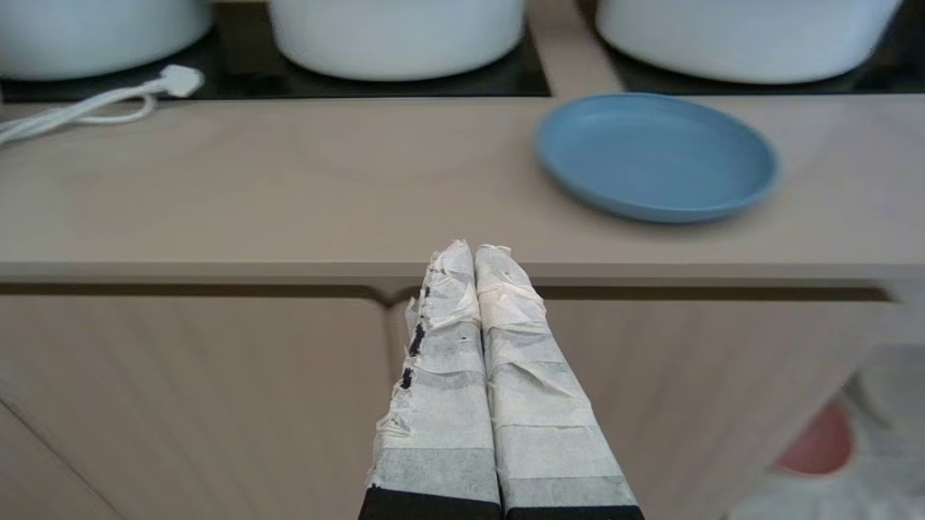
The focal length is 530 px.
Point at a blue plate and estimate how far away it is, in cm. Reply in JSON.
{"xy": [650, 155], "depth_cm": 48.9}
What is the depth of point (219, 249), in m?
0.415
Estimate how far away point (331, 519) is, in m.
0.724
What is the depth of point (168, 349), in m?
0.470
